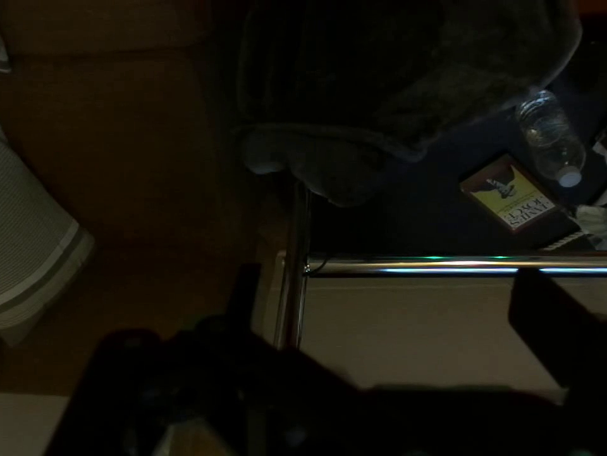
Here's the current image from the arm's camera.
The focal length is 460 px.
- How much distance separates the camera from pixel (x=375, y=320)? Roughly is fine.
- 149 centimetres
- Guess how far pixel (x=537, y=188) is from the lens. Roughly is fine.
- 64 centimetres
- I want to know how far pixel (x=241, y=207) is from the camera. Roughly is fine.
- 98 centimetres
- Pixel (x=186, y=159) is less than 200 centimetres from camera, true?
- yes
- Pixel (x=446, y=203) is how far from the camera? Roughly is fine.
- 68 centimetres
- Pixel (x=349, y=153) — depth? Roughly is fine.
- 44 centimetres
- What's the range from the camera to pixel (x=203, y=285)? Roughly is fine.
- 104 centimetres
